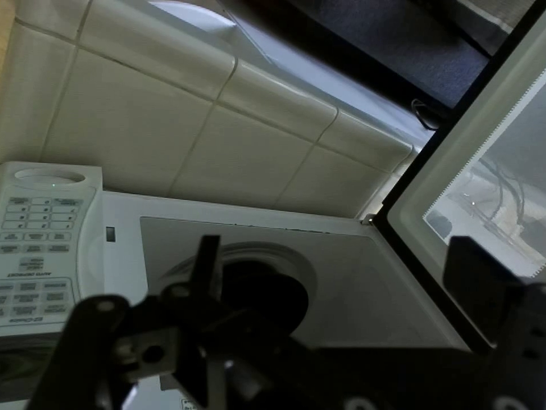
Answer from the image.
### How much distance separates the camera from point (506, 50)?
Roughly 546 mm from the viewpoint.

### How much more distant from the viewpoint is point (45, 209) than point (45, 331)?
Approximately 94 mm.

### Q: distance between point (45, 209) and point (45, 331)?
My estimate is 137 mm.

### What is the true 3D distance from point (69, 303) to point (271, 158)?
~322 mm

### Could you check which is nearer to the camera, point (69, 303) or point (390, 52)?
It looks like point (69, 303) is nearer.

### Of point (271, 158) and point (501, 288), which one is farther from the camera?
Point (271, 158), by depth.

